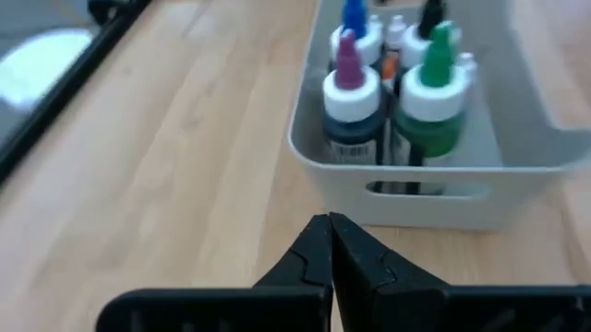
By what amount is point [138, 255] deeper than point [421, 79]? Answer: 3.7 inches
Is point [394, 208] less than 3 inches away from where the picture was taken? Answer: no
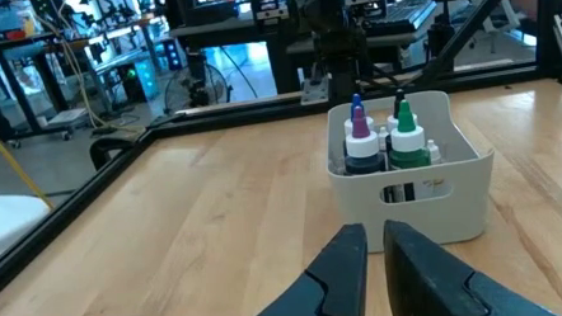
Is point [497, 173] less than 7 inches away from where the picture was taken? Answer: no
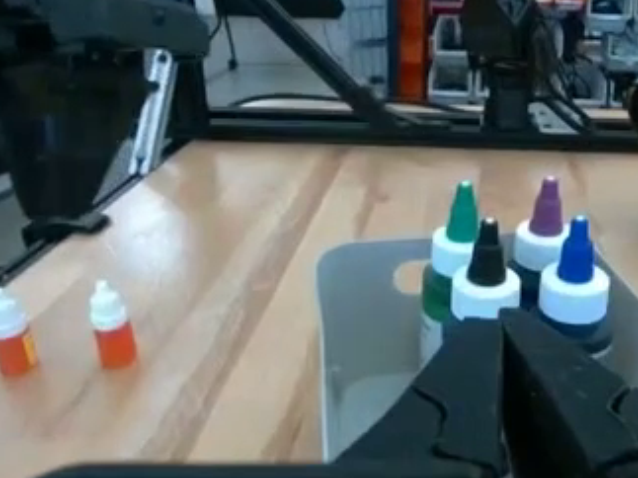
Is point [443, 283] less than 6 inches away from where the picture was taken? Answer: no
